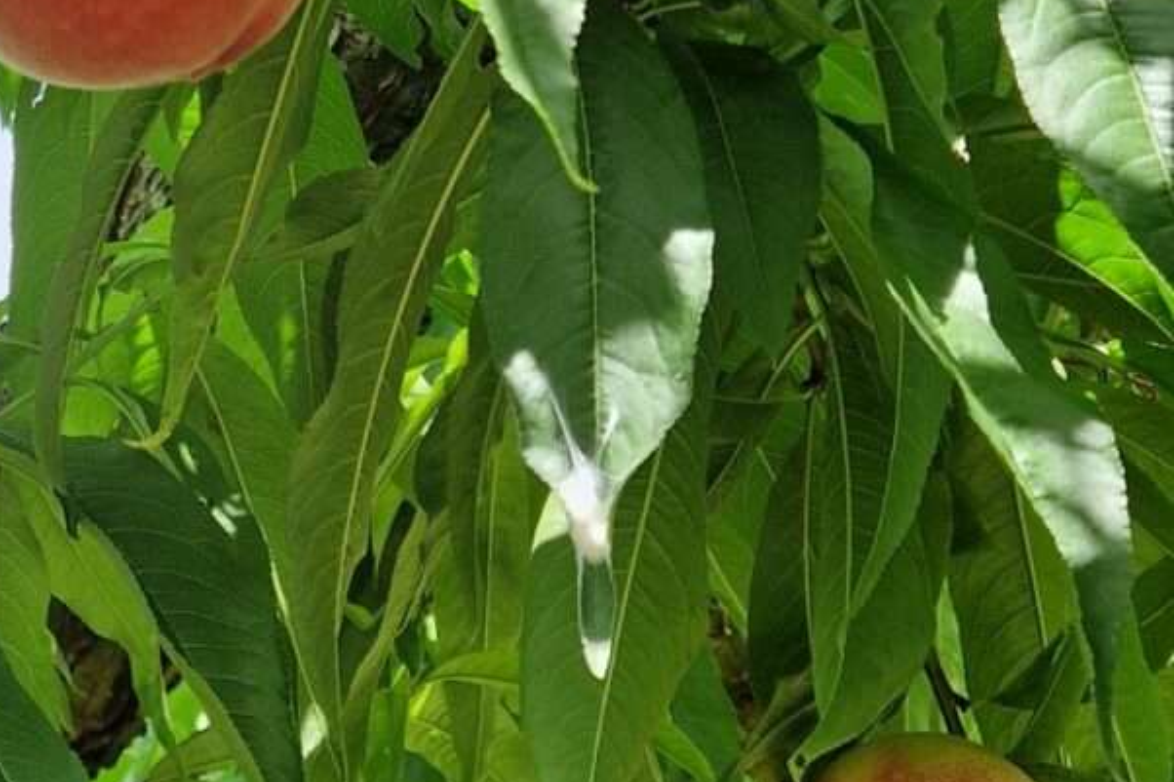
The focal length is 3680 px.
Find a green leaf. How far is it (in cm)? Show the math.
Pixel: (373, 373)
Edge pixels: (334, 759), (467, 45)
Apparent span = sqrt((467 - 334)**2 + (759 - 45)**2) = 726 px
Actual span ~ 13.4 cm
Distance from the camera = focal length * actual span / apparent span = 3680 * 13.4 / 726 = 67.9 cm
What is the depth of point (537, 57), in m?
0.507
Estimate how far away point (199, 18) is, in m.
0.610
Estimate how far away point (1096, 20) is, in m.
0.587
